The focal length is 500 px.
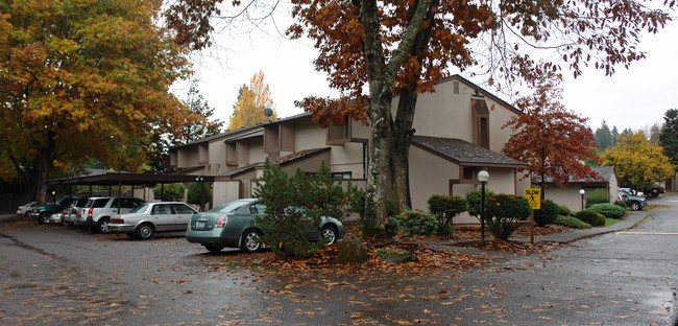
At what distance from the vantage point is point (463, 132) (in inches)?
1088

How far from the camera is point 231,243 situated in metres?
13.6

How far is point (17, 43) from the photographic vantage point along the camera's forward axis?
25812 mm

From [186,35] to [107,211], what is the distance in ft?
37.2

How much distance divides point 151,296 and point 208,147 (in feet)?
99.8

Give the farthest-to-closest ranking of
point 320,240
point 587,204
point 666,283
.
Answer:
point 587,204 → point 320,240 → point 666,283

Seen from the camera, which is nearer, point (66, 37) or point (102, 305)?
point (102, 305)

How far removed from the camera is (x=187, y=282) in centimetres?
930

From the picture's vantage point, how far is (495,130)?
29.3 m

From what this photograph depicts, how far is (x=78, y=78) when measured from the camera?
2417 centimetres

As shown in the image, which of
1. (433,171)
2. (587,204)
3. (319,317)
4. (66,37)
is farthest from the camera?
(587,204)

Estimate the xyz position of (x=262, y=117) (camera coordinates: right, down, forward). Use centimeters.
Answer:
(-922, -545, 6003)

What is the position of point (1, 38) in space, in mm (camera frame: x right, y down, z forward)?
(-15996, -5909, 23672)

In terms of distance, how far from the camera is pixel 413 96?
803 inches

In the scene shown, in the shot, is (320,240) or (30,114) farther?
(30,114)

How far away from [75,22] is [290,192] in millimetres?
21334

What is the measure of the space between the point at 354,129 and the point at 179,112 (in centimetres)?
1217

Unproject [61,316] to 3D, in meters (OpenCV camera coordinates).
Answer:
(-3.67, 2.02, 6.59)

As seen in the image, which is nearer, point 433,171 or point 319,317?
point 319,317

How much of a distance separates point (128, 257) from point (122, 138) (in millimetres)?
17241

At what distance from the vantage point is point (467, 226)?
76.2 feet

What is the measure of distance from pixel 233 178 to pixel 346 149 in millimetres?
7463

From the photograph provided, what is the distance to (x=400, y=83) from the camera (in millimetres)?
18453
